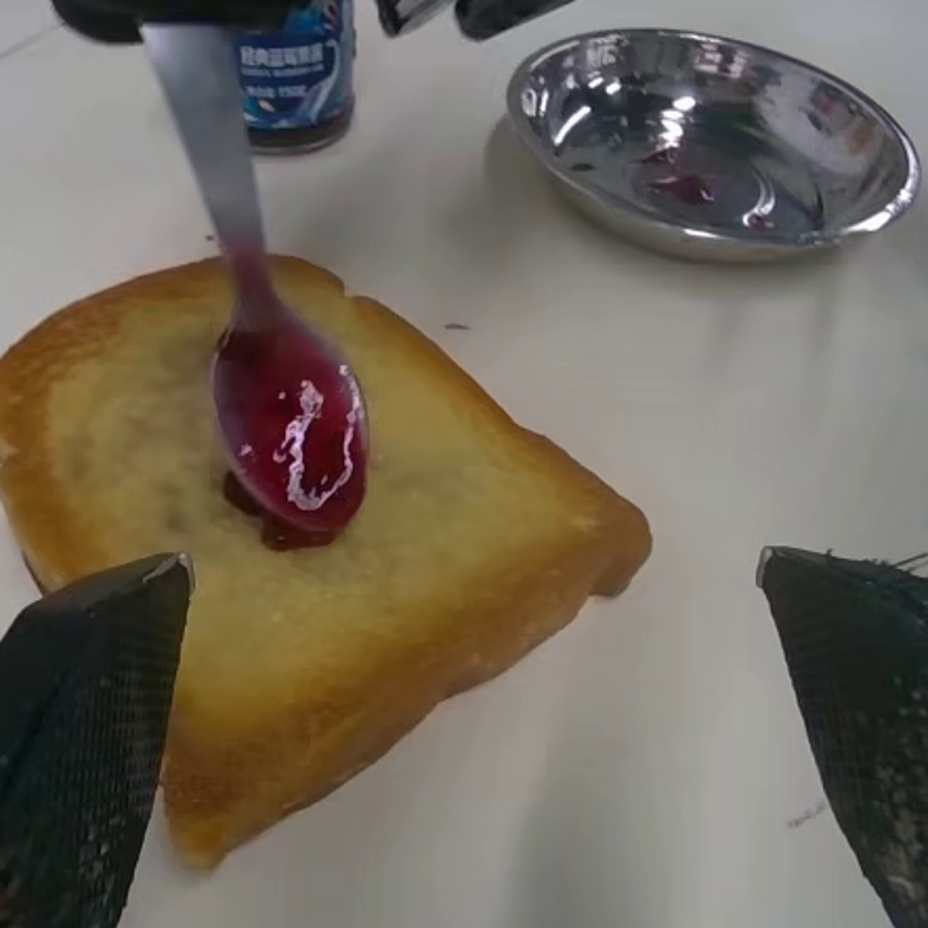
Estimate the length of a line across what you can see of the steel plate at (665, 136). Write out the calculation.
Actual size ≈ 13.7 cm
Edge pixels: (506, 97), (913, 199)
Size in the image = √((913 − 506)² + (199 − 97)²) = 420 px
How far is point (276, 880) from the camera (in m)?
0.149
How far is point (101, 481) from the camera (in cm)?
17.7
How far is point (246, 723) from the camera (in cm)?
14.4
